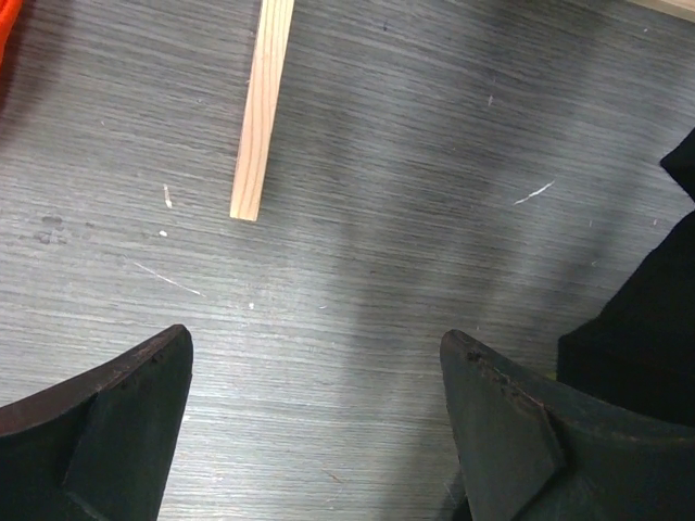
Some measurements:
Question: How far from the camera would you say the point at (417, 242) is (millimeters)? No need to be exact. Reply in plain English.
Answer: About 248mm.

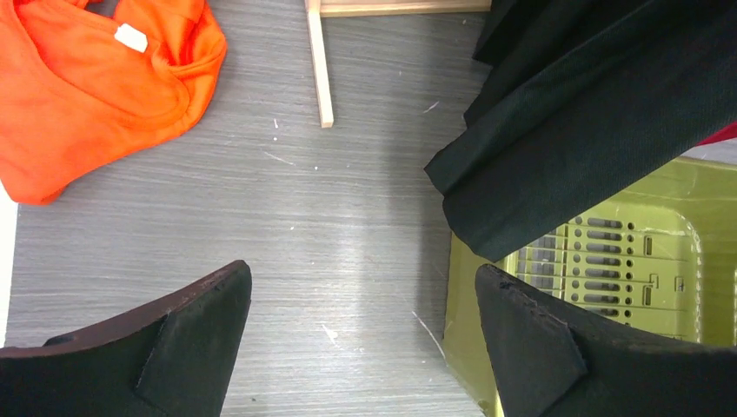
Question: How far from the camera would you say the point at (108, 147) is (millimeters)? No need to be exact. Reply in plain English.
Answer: About 372mm.

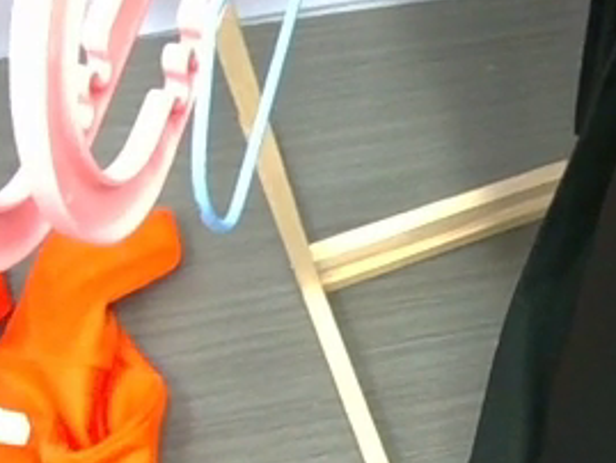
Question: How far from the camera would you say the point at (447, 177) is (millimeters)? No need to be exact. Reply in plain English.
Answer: About 682mm.

